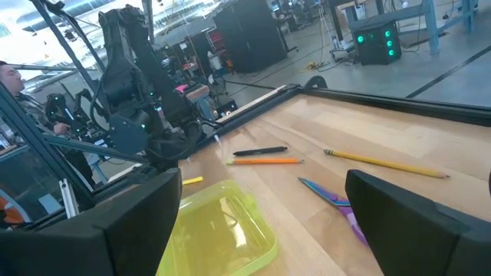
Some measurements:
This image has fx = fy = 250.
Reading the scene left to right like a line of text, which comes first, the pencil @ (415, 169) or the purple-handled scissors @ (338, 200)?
the purple-handled scissors
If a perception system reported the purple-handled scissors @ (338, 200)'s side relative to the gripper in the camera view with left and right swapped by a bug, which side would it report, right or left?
left
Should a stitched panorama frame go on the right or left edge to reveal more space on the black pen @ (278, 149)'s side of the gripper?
right
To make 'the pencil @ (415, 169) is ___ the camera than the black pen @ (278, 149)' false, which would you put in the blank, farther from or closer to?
farther from
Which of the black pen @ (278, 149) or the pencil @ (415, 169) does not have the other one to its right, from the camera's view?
the pencil
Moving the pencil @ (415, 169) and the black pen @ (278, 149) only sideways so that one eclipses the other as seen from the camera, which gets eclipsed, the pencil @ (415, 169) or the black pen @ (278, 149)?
the black pen
